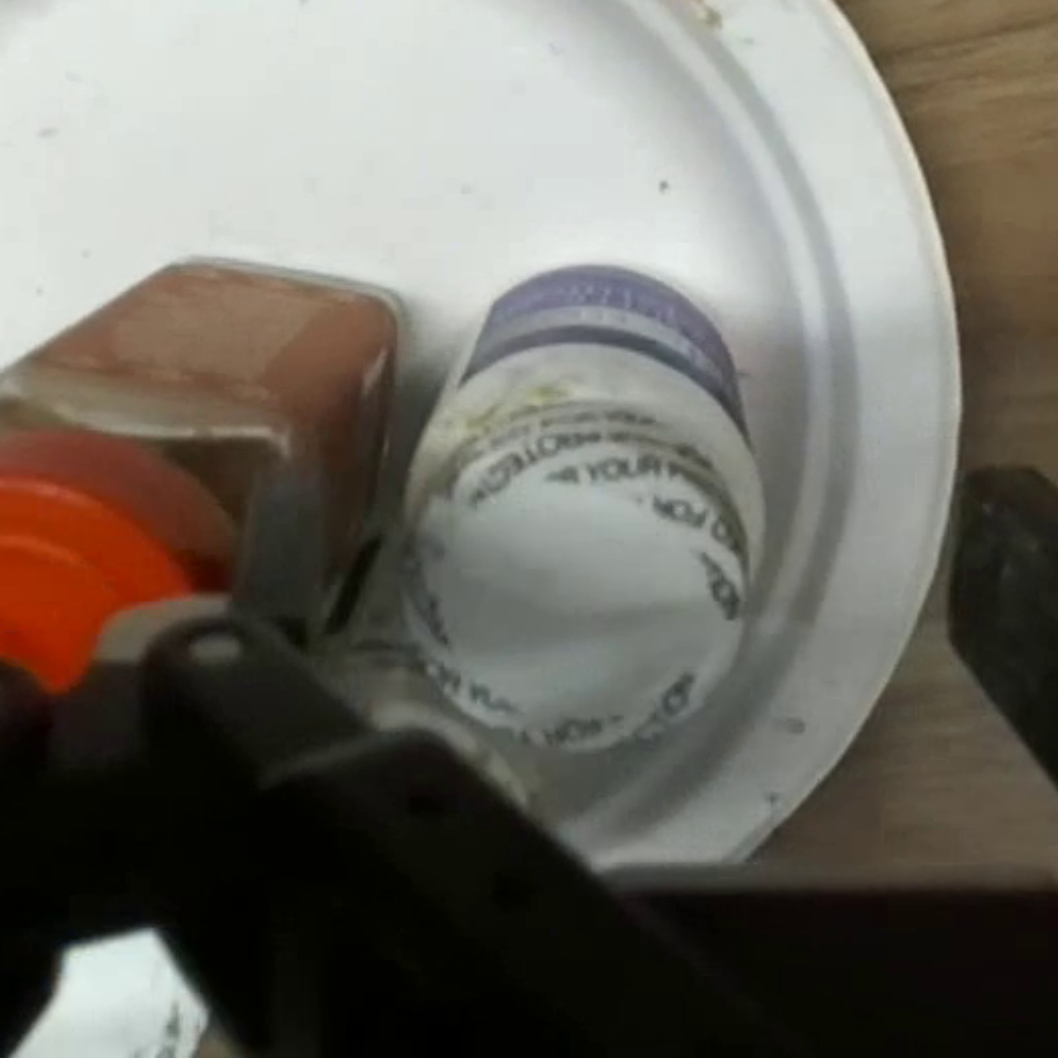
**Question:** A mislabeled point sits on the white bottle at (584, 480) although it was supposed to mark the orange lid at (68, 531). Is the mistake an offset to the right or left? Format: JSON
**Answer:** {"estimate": "right"}

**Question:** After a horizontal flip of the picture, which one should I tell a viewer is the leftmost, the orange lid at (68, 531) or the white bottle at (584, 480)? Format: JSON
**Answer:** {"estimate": "the white bottle"}

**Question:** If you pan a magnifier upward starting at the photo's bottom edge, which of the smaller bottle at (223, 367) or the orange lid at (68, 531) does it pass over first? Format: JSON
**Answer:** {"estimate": "the orange lid"}

